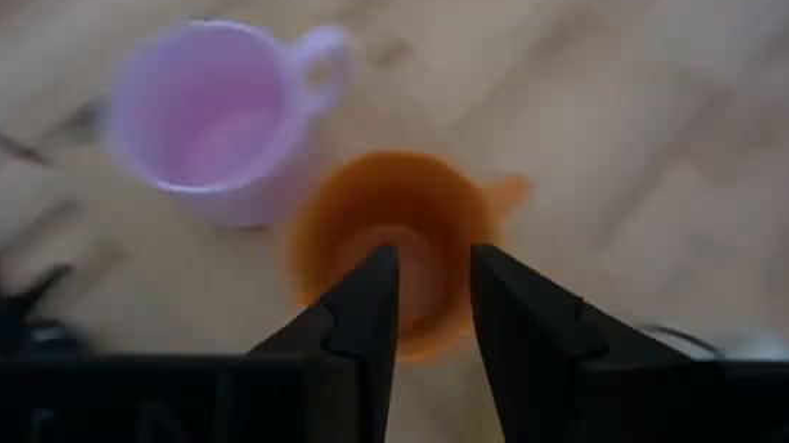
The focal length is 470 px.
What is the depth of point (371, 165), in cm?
20.7
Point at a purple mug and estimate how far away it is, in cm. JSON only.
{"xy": [213, 103], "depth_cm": 27.4}
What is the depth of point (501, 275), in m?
0.085
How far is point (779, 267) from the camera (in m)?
0.345
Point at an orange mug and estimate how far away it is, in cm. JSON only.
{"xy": [397, 199], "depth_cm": 25.2}
